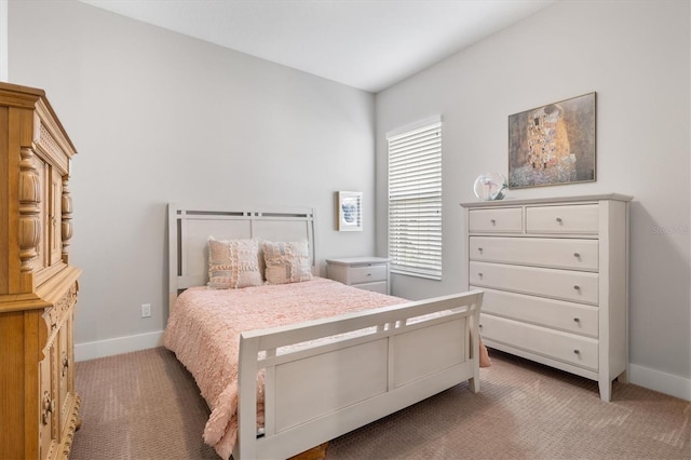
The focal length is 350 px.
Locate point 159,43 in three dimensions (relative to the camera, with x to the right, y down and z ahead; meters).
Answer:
(-1.66, -1.66, 3.09)

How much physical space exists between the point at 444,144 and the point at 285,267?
81.8 inches

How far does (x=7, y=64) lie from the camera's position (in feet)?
7.88

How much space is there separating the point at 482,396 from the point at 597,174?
5.93 feet

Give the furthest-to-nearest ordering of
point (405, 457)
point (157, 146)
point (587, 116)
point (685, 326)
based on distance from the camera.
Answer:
point (157, 146) → point (587, 116) → point (685, 326) → point (405, 457)

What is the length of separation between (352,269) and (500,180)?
67.6 inches

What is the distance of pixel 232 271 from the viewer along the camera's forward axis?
3.03 metres

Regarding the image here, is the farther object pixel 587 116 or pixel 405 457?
pixel 587 116

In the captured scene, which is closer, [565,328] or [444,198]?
[565,328]

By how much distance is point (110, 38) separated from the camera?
288 cm

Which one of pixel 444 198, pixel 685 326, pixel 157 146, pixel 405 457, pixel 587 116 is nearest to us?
pixel 405 457

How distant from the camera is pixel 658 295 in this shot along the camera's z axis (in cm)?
230

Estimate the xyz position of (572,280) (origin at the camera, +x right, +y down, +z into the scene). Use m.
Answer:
(1.49, 0.33, 2.28)

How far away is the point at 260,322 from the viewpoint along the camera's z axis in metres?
2.02

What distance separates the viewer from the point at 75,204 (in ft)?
9.03

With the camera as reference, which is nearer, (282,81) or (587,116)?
(587,116)

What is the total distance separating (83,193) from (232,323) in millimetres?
1848

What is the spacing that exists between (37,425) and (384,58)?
3.76 m

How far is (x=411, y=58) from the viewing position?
3627 mm

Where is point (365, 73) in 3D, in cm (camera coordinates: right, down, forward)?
(23, -179, 399)

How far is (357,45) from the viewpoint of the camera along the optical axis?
337 centimetres

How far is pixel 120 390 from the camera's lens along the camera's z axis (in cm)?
228

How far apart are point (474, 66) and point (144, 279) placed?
3.64m
